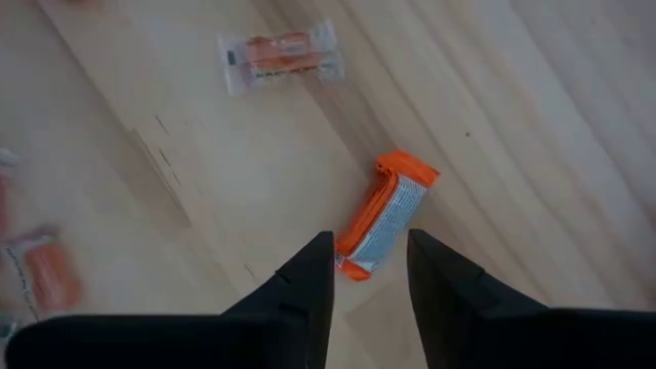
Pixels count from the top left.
Tell me the sideways offset of the orange candy relative to the end effector. In millimetres, please. Digits only. Count right as positive.
Answer: 23
How far to go forward till I'm level with the orange candy? In millimetres, please. Digits only.
Answer: 88
